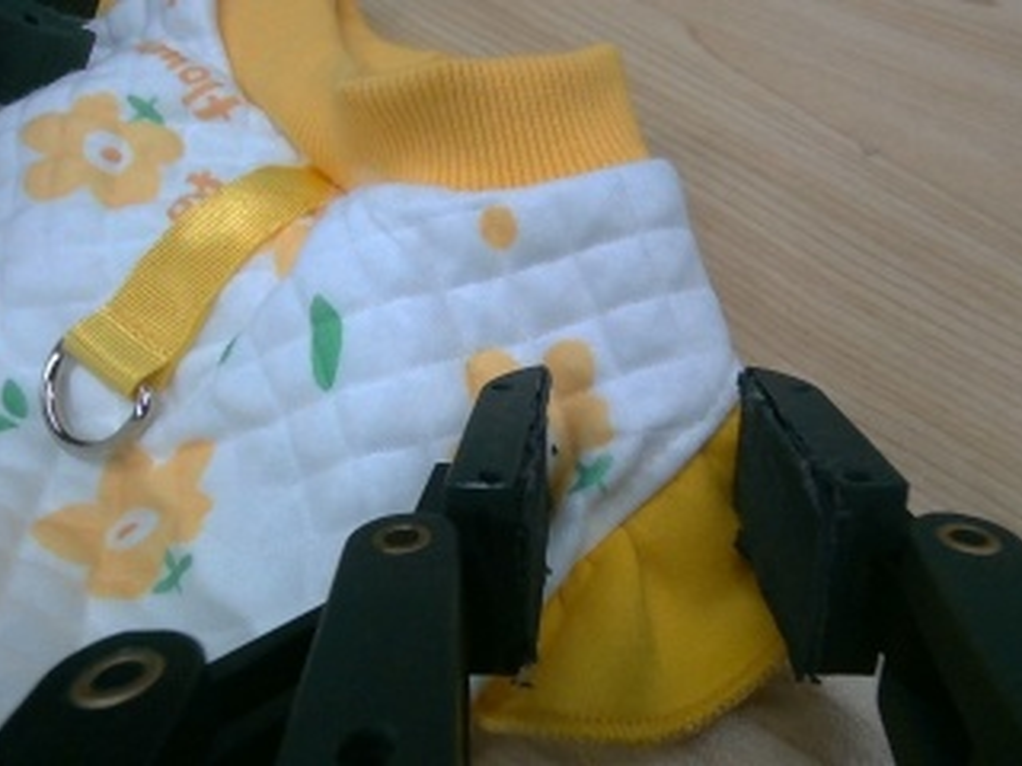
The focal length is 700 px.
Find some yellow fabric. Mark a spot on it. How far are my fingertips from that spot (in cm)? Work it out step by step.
Where the fingertips would meet: pixel (641, 422), depth ≈ 11.2 cm
Yellow fabric: pixel (129, 343), depth ≈ 11.9 cm
Forward = object depth - fingertip depth = 11.9 - 11.2 = 0.7 cm
Right of the fingertips ≈ -8.8 cm
Down from the fingertips ≈ -1.3 cm
Straight-line distance = √(forward² + right² + down²) = √(0.7² + (-8.8)² + (-1.3)²) = 8.9 cm
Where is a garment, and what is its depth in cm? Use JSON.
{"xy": [496, 256], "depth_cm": 10.6}
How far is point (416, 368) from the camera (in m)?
0.103
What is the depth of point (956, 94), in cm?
15.5
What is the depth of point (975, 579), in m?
0.061
